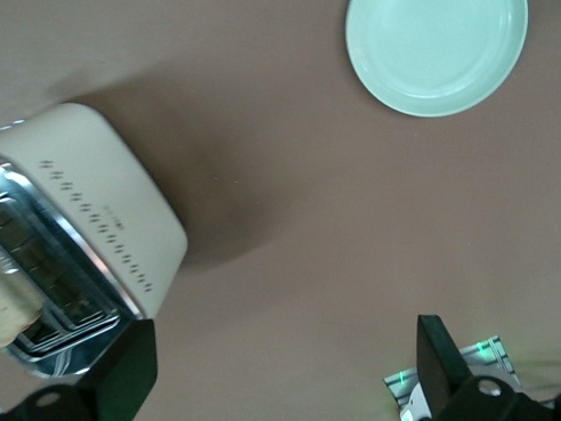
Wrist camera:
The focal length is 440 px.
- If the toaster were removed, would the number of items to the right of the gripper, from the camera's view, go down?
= no
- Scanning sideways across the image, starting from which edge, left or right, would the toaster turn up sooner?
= left
